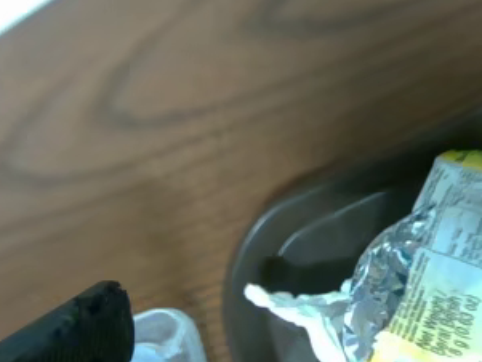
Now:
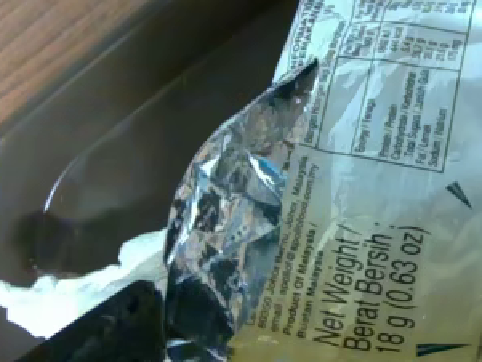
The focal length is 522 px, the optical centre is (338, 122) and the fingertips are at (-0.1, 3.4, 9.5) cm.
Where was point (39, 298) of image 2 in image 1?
[285, 302]
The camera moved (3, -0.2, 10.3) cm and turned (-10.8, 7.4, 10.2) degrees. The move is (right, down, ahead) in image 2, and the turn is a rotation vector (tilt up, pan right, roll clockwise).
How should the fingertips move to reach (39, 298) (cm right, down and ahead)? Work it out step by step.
In image 1: (285, 302)
Lens distortion: small
Without the rotation = (285, 302) rotated by (10.8, -7.4, -10.2) degrees = (243, 212)
Shift in x = 243 − 39 = 204 px
Pixels from centre = 243 − 338 = -95 px
Depth = (focal length × move right − pixels from centre × move ahead) ÷ shift = (522 × 3 − (-95) × 10.3) ÷ 204 = (1566 − (-978.5)) ÷ 204 = 2544.5 ÷ 204 = 12.5 cm
Right of the camera ≈ -7.3 cm
Down from the camera ≈ 4.3 cm
From the fingertips = (right, down, depth) − fingertips = (-7.3, 4.3, 12.5) − (-0.1, 3.4, 9.5) = (-7.2, 0.9, 3.0) cm
Would the fingertips close on that exact spot? no
